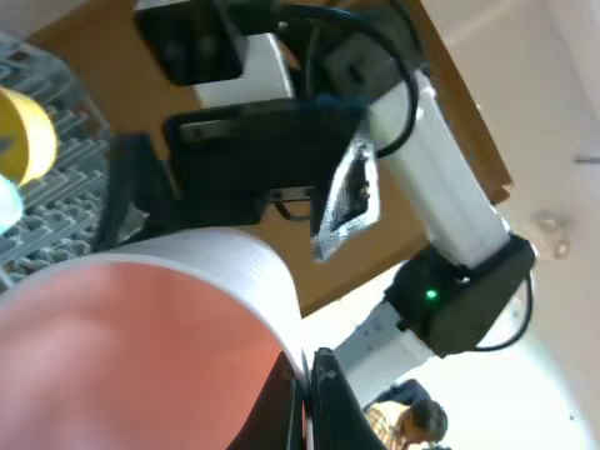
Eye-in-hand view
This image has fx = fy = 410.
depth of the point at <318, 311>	94.3 centimeters
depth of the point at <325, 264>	92.1 centimeters
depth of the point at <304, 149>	22.6 centimeters
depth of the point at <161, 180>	23.3 centimeters
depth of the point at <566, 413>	257.1 centimeters
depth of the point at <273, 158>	23.1 centimeters
